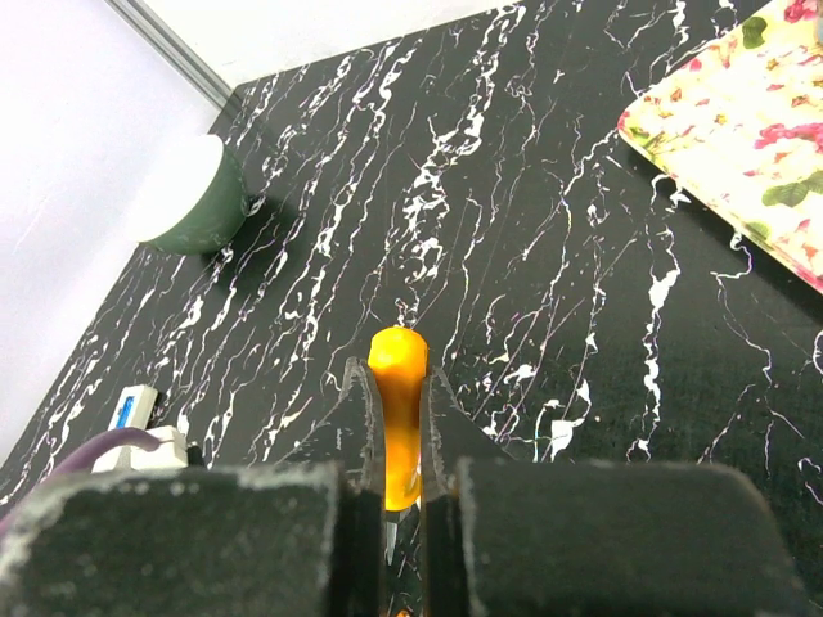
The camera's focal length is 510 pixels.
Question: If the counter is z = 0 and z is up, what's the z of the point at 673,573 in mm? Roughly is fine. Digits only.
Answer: 256

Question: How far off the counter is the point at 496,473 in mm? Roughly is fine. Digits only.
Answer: 262

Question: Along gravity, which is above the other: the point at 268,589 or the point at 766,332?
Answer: point at 268,589

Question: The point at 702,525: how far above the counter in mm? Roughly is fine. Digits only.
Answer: 255

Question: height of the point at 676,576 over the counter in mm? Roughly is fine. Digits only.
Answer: 256

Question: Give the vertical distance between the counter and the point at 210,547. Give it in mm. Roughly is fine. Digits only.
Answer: 272

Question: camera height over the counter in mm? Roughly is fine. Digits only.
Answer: 297

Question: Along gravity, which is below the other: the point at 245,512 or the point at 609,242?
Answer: point at 609,242

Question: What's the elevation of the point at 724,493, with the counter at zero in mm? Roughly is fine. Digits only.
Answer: 253

